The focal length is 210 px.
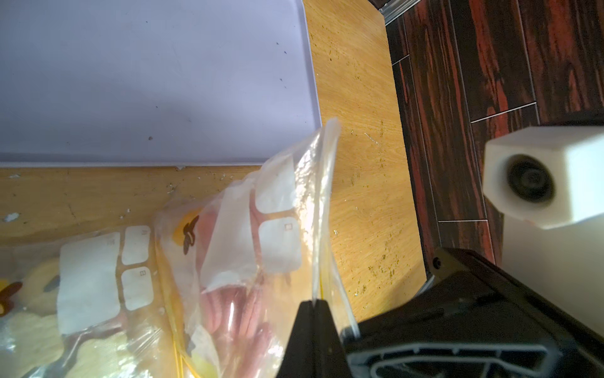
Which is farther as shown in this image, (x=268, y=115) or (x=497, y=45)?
(x=497, y=45)

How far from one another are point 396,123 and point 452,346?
0.56m

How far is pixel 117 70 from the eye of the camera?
17.8 cm

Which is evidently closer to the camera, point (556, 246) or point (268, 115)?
point (556, 246)

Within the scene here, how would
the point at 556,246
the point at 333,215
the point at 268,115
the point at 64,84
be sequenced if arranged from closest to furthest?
1. the point at 556,246
2. the point at 64,84
3. the point at 268,115
4. the point at 333,215

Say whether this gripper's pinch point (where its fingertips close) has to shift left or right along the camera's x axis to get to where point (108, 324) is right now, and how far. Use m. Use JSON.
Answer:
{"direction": "left", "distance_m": 0.140}

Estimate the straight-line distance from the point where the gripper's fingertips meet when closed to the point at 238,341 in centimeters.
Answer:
7.1

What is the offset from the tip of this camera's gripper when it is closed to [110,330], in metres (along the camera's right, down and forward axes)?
(-0.139, 0.041, 0.052)

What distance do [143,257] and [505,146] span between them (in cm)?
23.7

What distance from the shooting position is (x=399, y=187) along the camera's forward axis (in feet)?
1.76

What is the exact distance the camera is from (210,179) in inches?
8.78

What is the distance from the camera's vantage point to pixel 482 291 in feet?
0.34

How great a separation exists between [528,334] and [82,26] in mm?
330

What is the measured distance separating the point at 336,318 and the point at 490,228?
1.987 ft

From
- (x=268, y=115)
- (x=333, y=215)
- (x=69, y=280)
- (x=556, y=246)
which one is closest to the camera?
(x=556, y=246)

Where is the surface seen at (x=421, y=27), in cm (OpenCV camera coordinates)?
(30.3, -41.7, 57.4)

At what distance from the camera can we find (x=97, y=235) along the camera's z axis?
15.9 cm

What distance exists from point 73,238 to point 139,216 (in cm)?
3.9

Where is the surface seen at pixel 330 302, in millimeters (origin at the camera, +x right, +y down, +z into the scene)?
(9, 44, 90)

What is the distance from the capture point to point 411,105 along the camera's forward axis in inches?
24.14

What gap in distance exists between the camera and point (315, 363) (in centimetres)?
6.2

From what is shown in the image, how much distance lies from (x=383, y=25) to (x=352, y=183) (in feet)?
1.55

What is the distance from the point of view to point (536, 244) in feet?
0.29

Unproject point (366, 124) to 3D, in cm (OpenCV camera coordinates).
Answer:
(12.4, -13.6, 46.0)

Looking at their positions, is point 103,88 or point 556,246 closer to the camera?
point 556,246

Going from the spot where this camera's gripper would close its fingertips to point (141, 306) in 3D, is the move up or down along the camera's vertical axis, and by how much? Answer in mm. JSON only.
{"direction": "down", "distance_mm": 32}

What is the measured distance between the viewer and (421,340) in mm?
92
